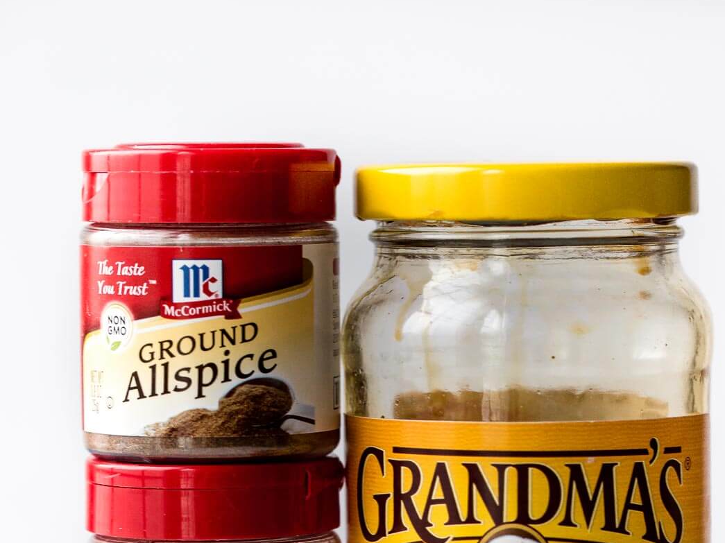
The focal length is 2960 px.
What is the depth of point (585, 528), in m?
0.562
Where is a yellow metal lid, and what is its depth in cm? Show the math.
Location: (528, 192)
Endpoints: (356, 195), (695, 190)
Size in pixels = √((695 − 356)² + (195 − 190)²) = 339 px
Real size ≈ 6.4 cm
Depth = focal length × real size / size in pixels = 2960 × 6.4 / 339 = 55.9 cm
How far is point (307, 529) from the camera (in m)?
0.577
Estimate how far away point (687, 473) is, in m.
0.574
